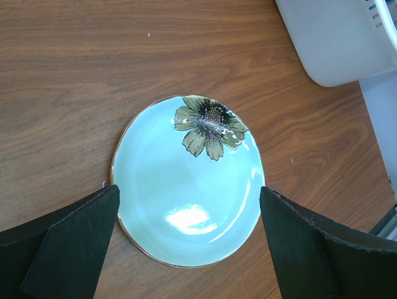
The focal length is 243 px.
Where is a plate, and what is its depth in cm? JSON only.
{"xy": [186, 186], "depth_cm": 28.7}
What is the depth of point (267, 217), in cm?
13.1
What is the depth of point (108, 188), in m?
0.134
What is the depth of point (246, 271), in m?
0.324
